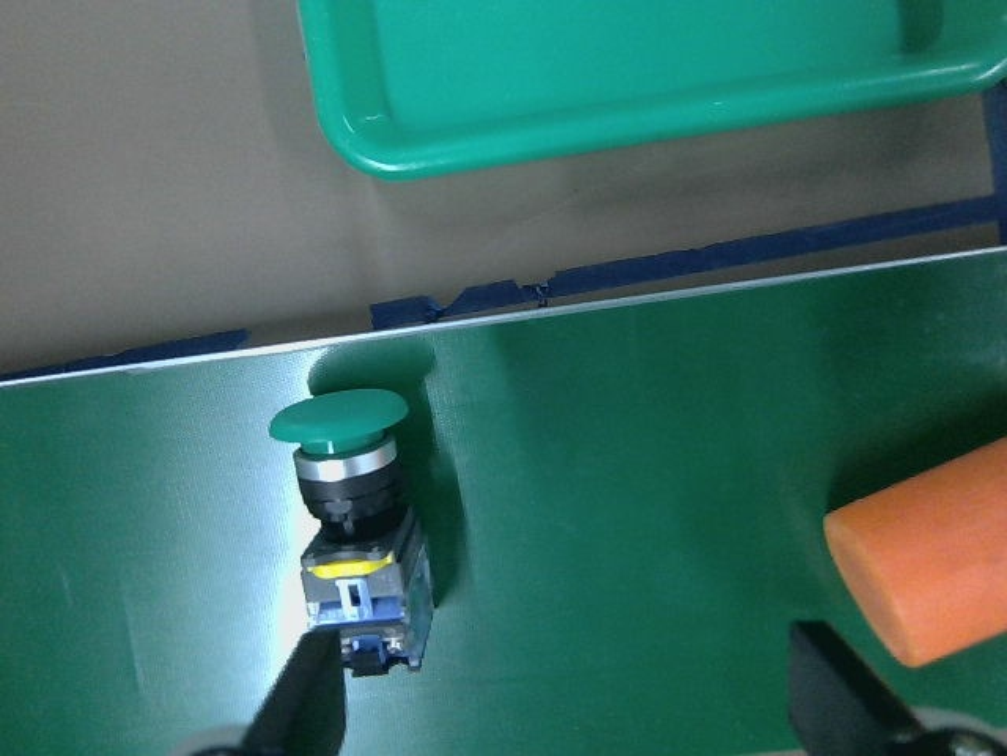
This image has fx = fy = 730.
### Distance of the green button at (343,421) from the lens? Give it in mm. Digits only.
205

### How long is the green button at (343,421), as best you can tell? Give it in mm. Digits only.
39

